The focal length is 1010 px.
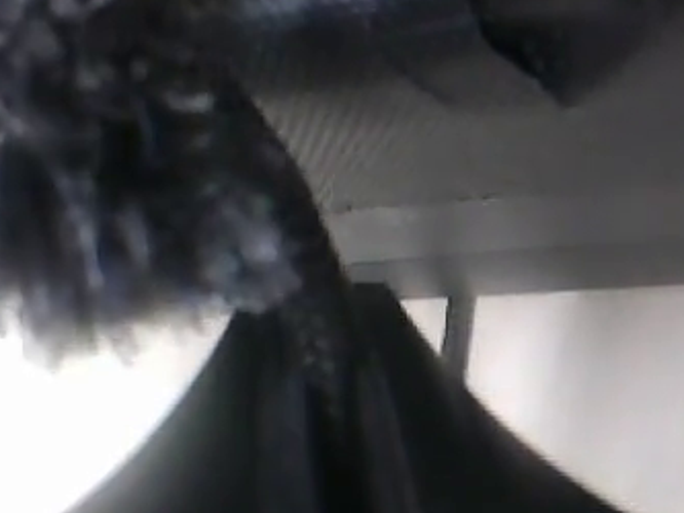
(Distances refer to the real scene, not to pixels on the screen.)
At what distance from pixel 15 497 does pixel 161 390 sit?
52 mm

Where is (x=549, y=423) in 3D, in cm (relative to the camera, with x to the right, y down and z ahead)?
(5.0, 4.0, 25.6)

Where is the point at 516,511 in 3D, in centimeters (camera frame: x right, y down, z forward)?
(1.1, 1.7, 7.0)

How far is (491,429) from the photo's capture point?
3.29 inches

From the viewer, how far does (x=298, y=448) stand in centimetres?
8.0

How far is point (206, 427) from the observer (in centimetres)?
8.4

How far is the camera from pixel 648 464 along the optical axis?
0.808 feet

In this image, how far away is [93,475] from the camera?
0.295m

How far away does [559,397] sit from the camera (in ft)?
0.845

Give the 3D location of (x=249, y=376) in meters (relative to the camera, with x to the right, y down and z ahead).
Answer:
(-0.008, 0.011, 0.093)

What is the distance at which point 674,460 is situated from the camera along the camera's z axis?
9.63 inches

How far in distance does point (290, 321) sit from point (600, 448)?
166 millimetres

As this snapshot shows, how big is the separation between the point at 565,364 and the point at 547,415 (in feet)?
0.044

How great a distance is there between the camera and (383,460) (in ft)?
0.257

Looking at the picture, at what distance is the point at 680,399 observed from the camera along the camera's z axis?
0.814 ft
